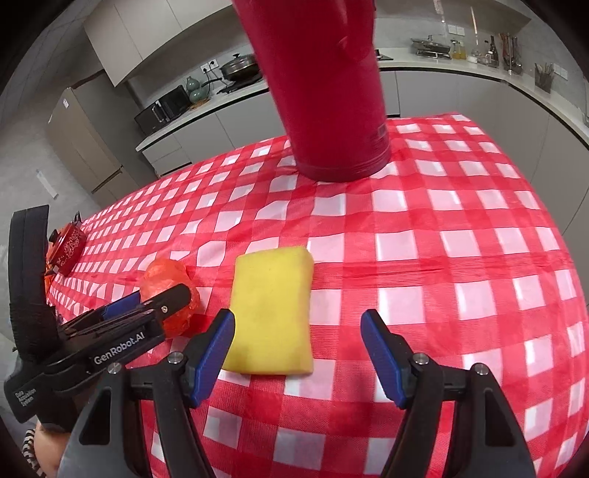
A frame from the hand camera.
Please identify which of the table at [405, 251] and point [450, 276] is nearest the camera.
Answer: point [450, 276]
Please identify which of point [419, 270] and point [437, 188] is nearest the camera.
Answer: point [419, 270]
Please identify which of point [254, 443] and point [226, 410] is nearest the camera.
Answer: point [254, 443]
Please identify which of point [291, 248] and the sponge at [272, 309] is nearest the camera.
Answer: sponge at [272, 309]
